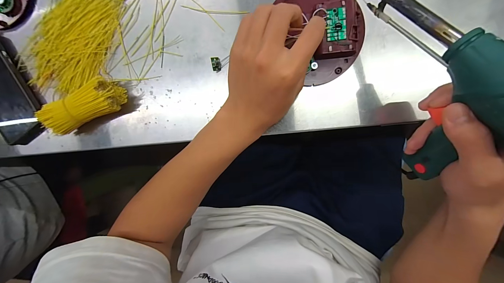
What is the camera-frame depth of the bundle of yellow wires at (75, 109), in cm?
29.3
